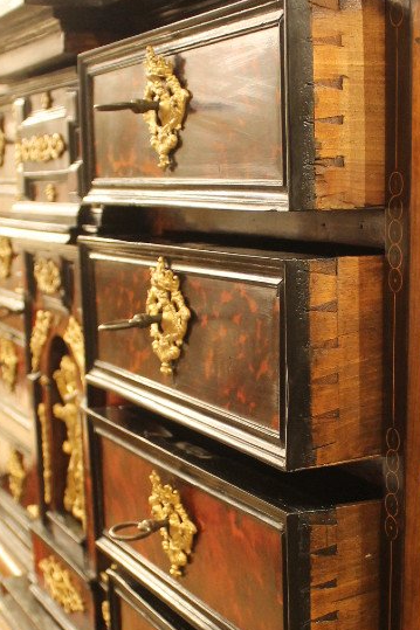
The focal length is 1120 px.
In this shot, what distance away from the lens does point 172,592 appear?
1.03 meters

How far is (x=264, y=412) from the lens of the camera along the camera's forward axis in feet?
2.71

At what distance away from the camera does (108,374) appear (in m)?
1.17

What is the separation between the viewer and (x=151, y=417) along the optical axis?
118 cm

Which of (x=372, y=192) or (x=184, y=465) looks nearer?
(x=372, y=192)

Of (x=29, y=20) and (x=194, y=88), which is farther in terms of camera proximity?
(x=29, y=20)

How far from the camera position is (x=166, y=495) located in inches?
40.5

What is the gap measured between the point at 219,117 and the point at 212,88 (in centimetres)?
3

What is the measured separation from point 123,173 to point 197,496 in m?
0.35

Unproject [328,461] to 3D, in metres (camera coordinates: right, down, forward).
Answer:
(0.08, 0.10, 0.79)

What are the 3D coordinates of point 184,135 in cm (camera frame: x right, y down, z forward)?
(-2, -15, 98)

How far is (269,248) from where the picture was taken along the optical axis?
3.23 feet

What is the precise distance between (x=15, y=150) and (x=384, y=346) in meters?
0.94

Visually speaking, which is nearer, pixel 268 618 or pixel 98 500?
pixel 268 618

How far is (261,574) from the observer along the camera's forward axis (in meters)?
0.86

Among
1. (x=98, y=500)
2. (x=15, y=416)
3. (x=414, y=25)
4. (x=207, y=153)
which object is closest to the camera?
(x=414, y=25)

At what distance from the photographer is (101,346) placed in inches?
47.2

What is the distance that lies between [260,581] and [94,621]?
0.56m

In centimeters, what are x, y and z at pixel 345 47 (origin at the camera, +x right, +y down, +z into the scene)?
(9, -18, 77)

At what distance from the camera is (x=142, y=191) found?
3.55 ft

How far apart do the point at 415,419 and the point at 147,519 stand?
395mm

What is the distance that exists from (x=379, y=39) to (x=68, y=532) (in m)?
0.89

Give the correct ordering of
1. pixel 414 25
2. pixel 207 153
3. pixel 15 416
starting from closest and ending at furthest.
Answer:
pixel 414 25 < pixel 207 153 < pixel 15 416
